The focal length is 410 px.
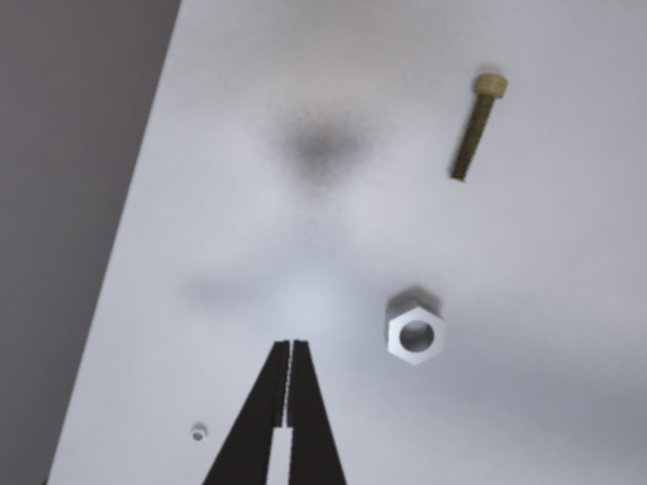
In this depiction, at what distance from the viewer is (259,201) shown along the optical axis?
235mm

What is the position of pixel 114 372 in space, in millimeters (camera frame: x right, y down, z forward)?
(-133, 83, 260)

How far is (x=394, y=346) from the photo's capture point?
9.34 inches

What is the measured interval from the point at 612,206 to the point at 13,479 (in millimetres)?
1348

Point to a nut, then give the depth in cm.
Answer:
(419, 344), 24.6 cm

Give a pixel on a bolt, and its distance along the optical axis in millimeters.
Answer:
[476, 122], 215 millimeters

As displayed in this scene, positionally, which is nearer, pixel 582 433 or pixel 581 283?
pixel 581 283

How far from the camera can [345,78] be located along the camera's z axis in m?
0.219

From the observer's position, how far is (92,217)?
0.907m

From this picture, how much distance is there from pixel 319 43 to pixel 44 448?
136.3 centimetres

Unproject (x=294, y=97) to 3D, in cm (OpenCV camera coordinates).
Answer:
(-1.6, -7.8, 22.2)

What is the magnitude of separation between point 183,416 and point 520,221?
0.799 ft

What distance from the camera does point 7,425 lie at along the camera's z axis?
0.879m

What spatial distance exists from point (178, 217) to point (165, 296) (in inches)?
1.97

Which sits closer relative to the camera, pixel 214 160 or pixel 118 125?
pixel 214 160

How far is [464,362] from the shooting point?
258 millimetres

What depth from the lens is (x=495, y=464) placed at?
0.276 metres

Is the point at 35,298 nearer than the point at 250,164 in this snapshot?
No

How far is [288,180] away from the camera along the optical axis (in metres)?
0.232
